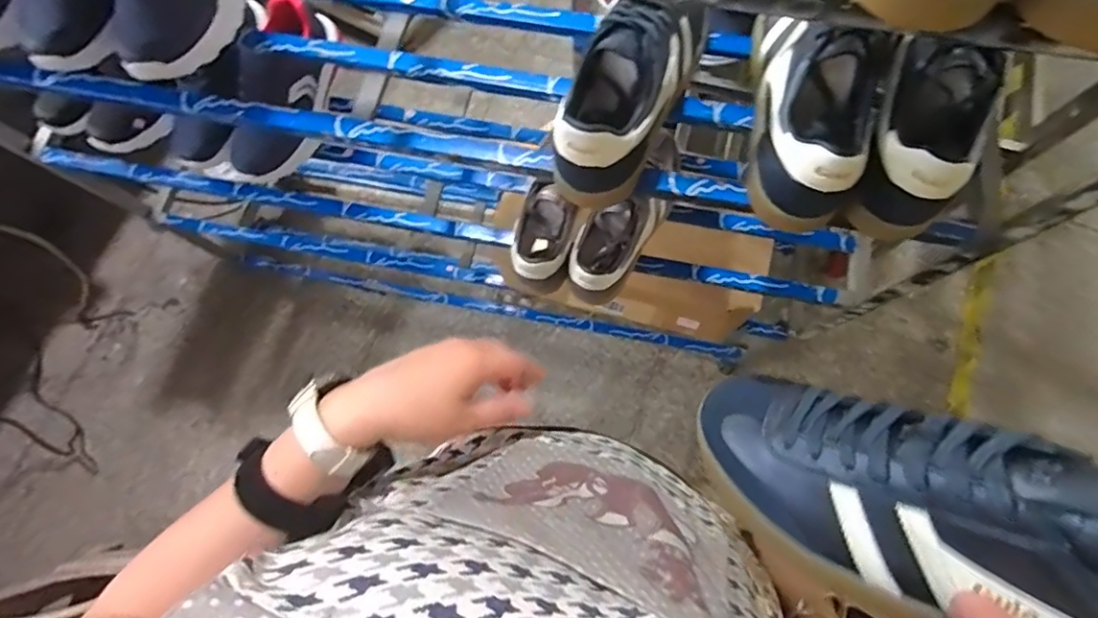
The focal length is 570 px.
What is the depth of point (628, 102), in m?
0.460
